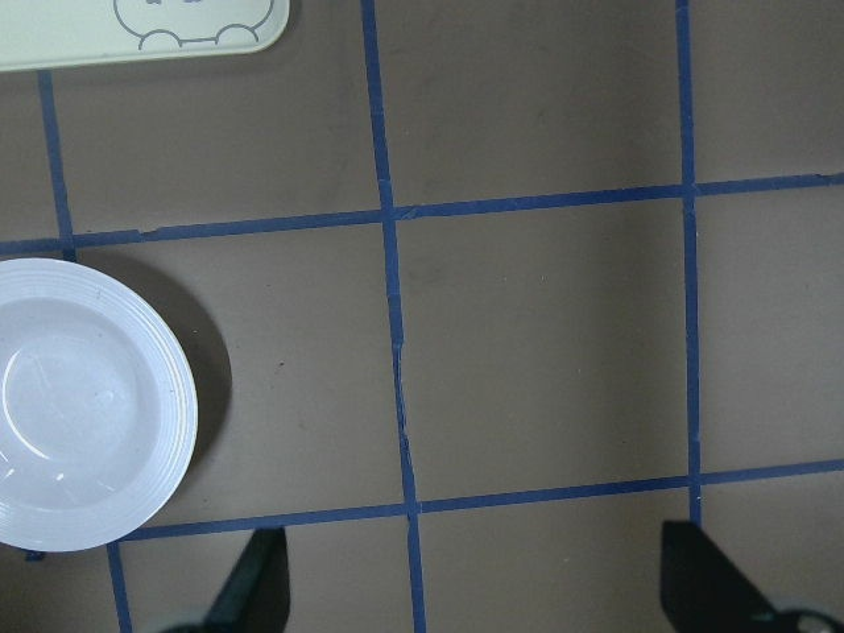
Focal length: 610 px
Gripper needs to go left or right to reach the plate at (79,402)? Left, I think.
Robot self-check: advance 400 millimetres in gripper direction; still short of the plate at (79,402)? No.
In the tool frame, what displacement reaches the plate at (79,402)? Move the gripper 282 millimetres left, 44 millimetres down and 313 millimetres forward.
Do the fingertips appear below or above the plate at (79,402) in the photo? In the photo, the fingertips are below the plate at (79,402).
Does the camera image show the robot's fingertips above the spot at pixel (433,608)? Yes.
